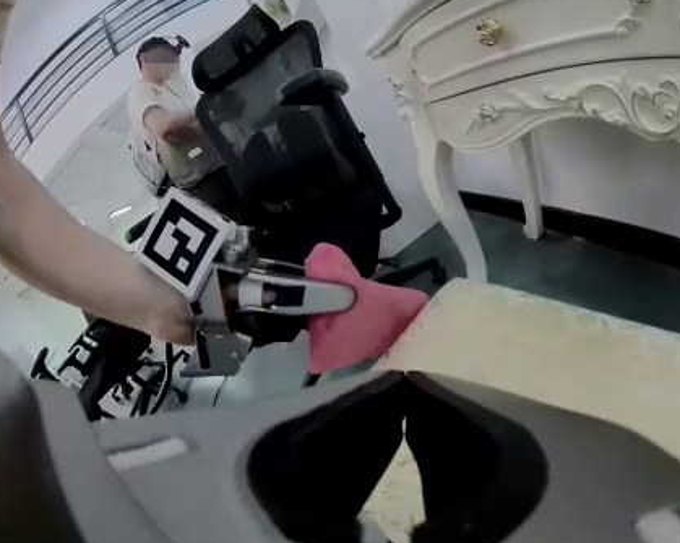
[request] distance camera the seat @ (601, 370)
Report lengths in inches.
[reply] 4.3 inches
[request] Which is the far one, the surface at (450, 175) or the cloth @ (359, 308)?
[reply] the surface at (450, 175)
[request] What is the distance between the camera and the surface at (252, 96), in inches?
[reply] 29.1 inches
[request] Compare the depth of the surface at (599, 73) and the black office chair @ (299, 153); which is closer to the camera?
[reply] the surface at (599, 73)
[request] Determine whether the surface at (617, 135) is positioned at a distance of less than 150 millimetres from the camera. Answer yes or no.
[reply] no
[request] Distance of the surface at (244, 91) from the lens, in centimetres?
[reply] 74.1 centimetres
